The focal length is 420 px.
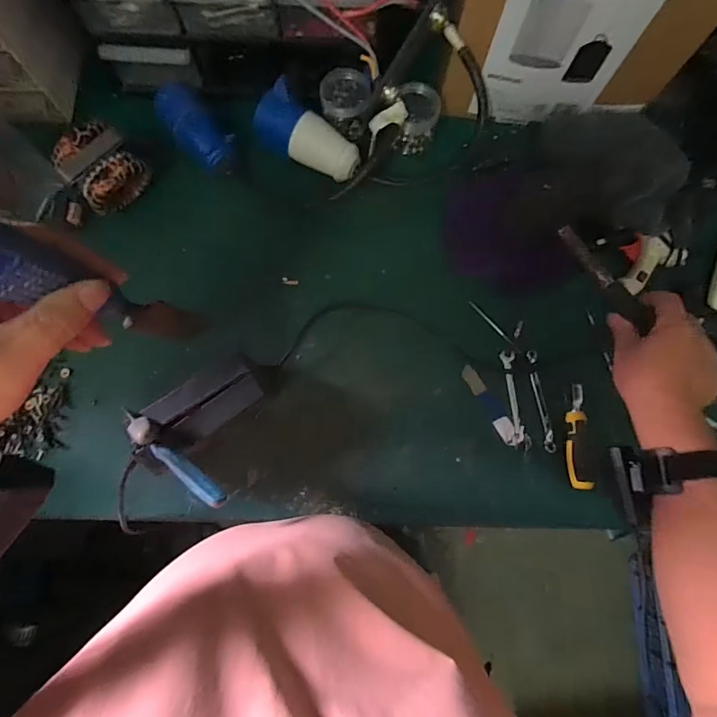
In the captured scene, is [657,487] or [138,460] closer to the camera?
[657,487]

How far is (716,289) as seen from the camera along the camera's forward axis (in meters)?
0.53

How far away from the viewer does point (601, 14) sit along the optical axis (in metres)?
0.43

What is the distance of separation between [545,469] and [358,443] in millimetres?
222

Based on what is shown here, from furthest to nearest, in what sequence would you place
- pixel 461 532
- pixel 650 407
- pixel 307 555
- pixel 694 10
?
pixel 461 532 > pixel 694 10 > pixel 650 407 > pixel 307 555

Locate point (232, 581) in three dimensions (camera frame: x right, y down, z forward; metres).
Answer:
(-0.087, 0.154, 0.289)

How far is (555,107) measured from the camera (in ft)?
1.80

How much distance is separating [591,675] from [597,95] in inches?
53.34

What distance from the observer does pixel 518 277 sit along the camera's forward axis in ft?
1.85

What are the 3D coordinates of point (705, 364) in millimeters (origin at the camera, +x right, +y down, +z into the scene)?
(304, 5, 366)

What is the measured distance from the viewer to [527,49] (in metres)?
0.48

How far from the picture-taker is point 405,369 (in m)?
0.51

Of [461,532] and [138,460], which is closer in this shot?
[138,460]

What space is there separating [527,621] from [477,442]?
3.490 feet

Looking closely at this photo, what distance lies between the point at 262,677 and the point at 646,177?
656 millimetres

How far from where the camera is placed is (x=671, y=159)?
52.6cm

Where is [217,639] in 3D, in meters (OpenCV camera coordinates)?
(-0.082, 0.163, 0.242)

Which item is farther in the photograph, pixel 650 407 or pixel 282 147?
pixel 282 147

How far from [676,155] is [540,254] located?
201mm

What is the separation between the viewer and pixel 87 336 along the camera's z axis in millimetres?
241

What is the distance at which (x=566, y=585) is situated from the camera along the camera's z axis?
46.66 inches

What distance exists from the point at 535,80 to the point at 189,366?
54.8 cm

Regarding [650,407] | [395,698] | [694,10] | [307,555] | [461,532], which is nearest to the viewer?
[395,698]
